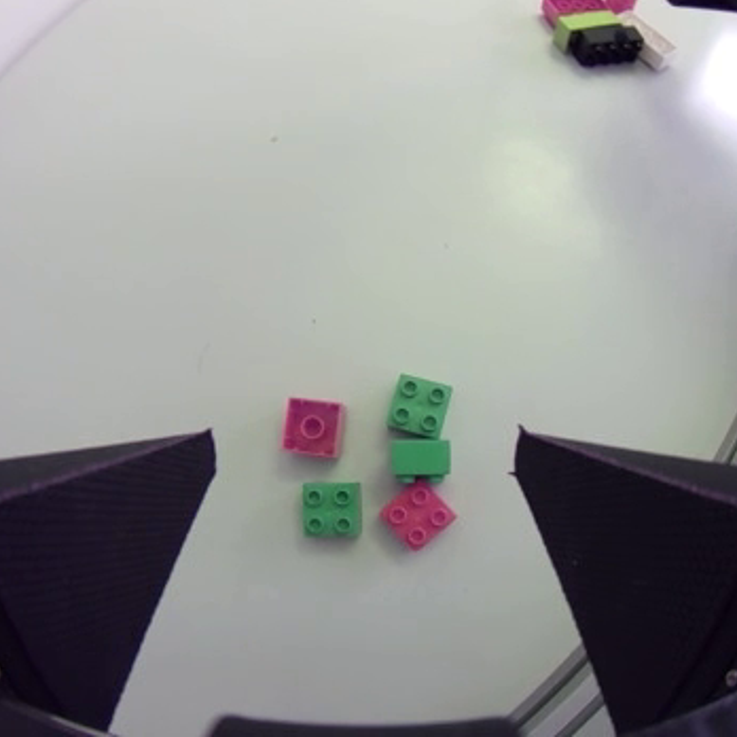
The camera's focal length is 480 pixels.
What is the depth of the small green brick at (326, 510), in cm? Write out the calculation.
Actual size ≈ 3.2 cm
Edge pixels: (303, 510), (361, 510)
Size in the image = 361 - 303 = 58 px
Depth = focal length × actual size / size in the image = 480 × 3.2 / 58 = 26.5 cm
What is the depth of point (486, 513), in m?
0.262
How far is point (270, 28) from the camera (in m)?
0.401
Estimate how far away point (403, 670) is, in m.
0.239
